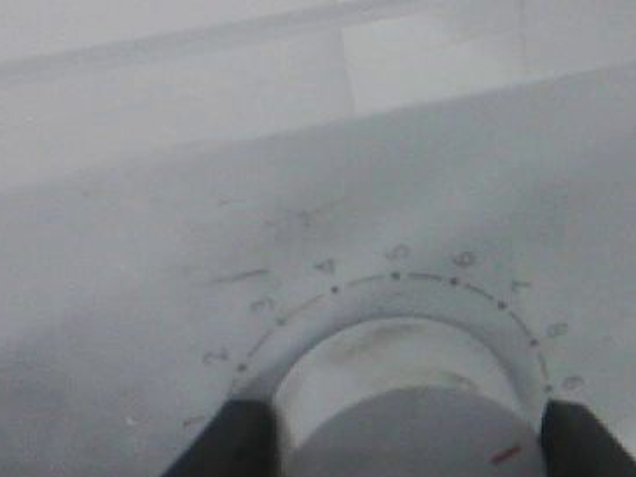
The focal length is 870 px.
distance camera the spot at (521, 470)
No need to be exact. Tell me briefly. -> The spot at (521, 470) is at a depth of 11 centimetres.
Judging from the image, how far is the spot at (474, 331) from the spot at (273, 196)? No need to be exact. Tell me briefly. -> The estimated distance from the spot at (273, 196) to the spot at (474, 331) is 3 centimetres.
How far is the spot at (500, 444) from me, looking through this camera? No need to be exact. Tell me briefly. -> From the viewpoint of this photo, the spot at (500, 444) is 10 centimetres away.
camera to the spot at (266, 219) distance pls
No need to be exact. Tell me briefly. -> Looking through the camera, the spot at (266, 219) is about 11 centimetres away.
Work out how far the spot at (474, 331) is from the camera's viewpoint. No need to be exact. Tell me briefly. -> The z-distance from the camera to the spot at (474, 331) is 12 centimetres.
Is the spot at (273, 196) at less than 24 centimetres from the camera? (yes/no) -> yes
